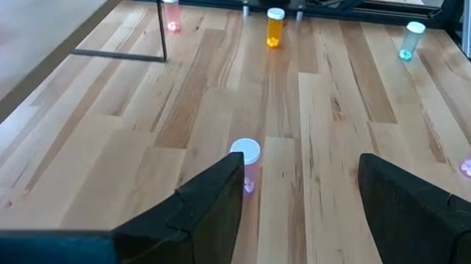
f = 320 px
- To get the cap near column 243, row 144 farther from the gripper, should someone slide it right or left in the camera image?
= left
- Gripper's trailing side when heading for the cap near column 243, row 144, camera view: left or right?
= right
